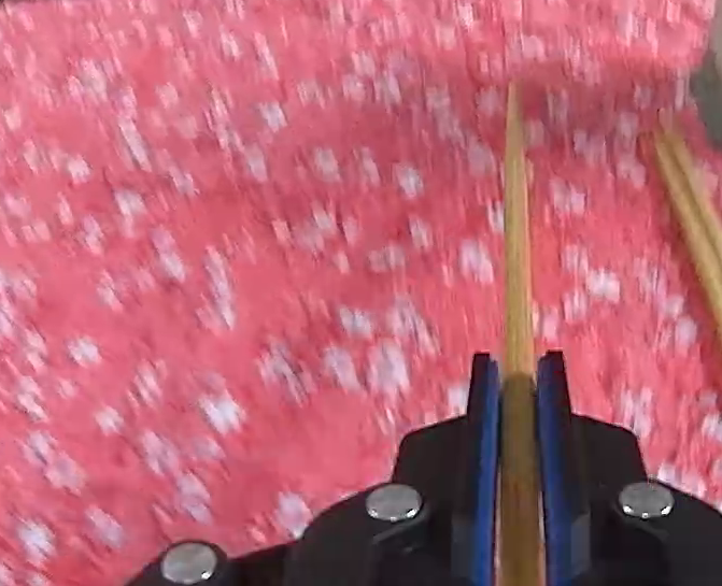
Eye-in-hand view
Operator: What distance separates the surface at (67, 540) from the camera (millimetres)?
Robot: 169 millimetres
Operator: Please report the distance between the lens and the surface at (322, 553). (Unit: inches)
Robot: 3.0 inches
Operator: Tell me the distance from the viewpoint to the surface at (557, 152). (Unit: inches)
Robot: 9.3 inches
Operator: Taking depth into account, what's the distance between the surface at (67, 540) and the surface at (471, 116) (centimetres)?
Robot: 21.1 centimetres
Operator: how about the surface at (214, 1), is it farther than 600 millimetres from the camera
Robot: No
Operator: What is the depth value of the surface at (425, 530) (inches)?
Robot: 3.2 inches
